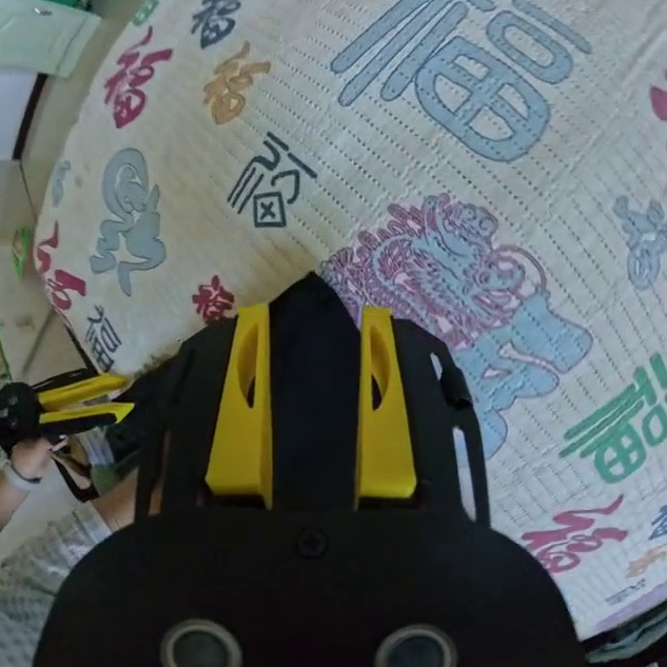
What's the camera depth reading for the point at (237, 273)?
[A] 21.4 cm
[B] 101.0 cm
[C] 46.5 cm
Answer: A
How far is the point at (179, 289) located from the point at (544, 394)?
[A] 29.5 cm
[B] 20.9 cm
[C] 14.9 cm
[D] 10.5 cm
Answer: A
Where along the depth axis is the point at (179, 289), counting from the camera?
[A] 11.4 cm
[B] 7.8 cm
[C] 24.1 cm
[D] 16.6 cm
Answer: C
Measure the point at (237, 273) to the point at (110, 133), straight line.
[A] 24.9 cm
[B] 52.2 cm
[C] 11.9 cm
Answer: A
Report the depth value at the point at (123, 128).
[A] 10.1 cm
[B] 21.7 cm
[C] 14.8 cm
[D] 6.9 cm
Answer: B
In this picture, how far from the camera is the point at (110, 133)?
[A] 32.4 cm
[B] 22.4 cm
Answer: B
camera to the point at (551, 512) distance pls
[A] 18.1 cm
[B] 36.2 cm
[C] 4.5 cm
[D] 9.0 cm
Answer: A
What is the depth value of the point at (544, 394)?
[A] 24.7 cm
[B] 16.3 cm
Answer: B
